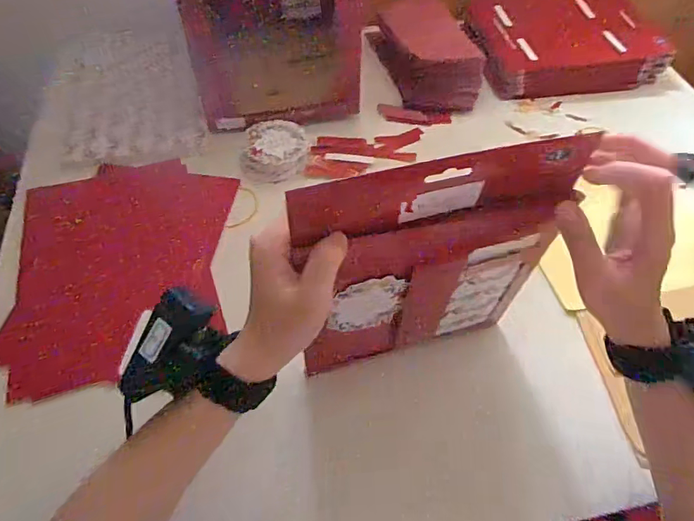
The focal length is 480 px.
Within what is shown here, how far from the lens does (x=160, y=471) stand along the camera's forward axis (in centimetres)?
34.0

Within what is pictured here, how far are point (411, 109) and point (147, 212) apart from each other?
38.0 cm

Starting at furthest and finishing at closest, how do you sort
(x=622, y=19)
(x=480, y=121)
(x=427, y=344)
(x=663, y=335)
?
(x=622, y=19) > (x=480, y=121) > (x=427, y=344) > (x=663, y=335)

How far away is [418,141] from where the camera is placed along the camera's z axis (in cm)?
62.5

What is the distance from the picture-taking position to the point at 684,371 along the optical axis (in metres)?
0.319

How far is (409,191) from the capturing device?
0.951 ft

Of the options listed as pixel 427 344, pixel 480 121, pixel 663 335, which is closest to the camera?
pixel 663 335

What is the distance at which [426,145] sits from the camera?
2.020 ft

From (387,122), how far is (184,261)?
0.349 metres

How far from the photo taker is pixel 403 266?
32.7cm

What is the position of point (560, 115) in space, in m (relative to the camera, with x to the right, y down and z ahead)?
(0.304, -0.206, 0.677)

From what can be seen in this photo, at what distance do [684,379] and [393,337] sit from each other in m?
0.219

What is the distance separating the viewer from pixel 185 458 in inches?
13.85

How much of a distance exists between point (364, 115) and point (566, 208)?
399 mm

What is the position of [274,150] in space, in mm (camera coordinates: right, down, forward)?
(-85, -129, 559)

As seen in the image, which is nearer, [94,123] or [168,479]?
[168,479]

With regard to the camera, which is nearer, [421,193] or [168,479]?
[421,193]

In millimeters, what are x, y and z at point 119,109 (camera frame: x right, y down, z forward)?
(-288, -191, 601)

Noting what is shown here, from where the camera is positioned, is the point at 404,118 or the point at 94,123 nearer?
the point at 94,123

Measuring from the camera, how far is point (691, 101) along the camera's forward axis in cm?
68.7

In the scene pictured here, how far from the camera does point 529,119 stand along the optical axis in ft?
2.181

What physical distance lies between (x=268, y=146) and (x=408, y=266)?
1.002 ft

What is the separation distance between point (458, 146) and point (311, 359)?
357mm
